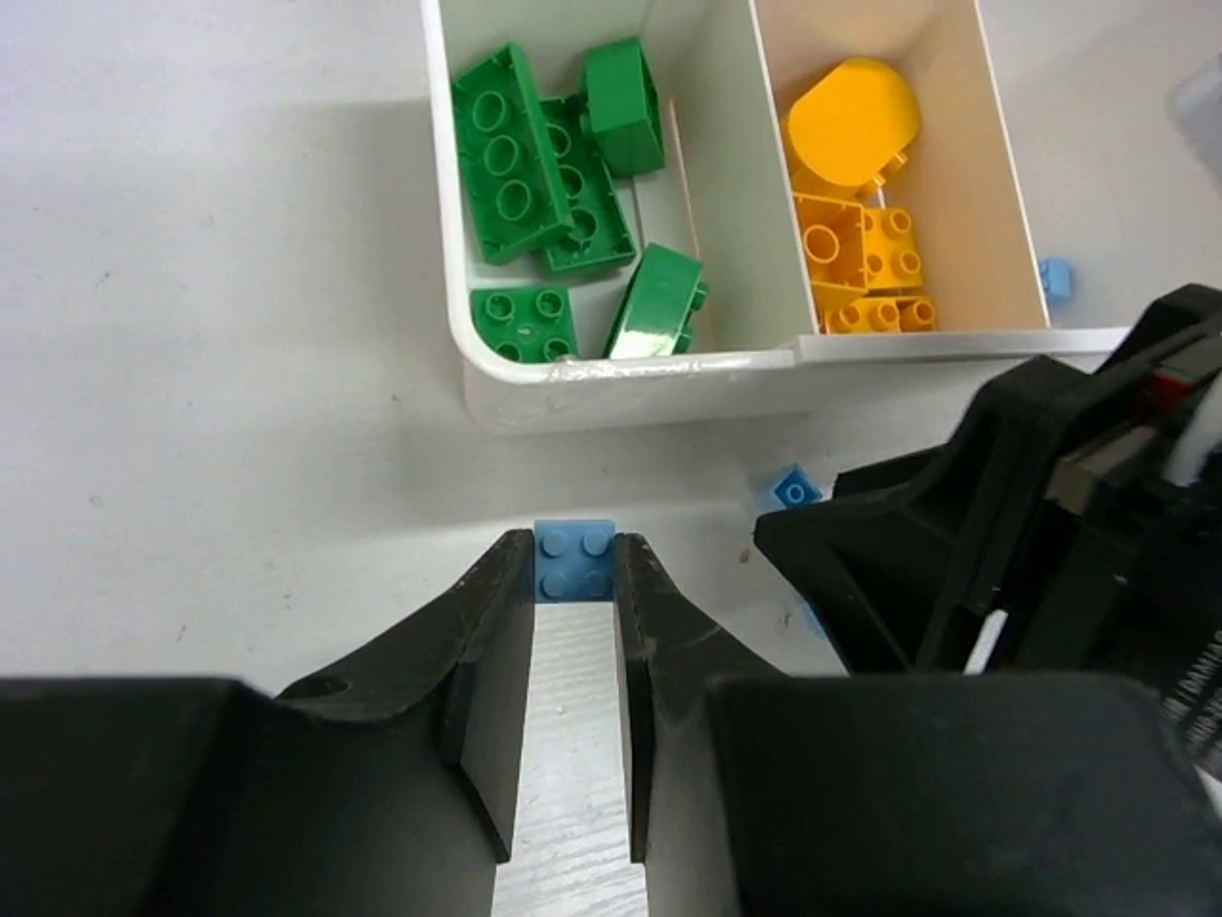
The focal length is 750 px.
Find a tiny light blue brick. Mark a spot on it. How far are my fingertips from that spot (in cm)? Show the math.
Where the fingertips would meet: pixel (585, 551), depth ≈ 14.9 cm
Tiny light blue brick: pixel (575, 560), depth ≈ 14.6 cm
Ahead = object depth − fingertip depth = 14.6 − 14.9 = -0.3 cm
Right of the fingertips ≈ -0.2 cm
Down from the fingertips ≈ 0.2 cm
Distance = √(ahead² + right² + down²) = √((-0.3)² + (-0.2)² + 0.2²) = 0.4 cm
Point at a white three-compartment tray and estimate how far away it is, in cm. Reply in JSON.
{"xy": [631, 363], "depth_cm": 16.5}
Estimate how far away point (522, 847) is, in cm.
22.7
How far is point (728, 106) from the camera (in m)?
0.24
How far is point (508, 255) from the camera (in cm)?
24.6
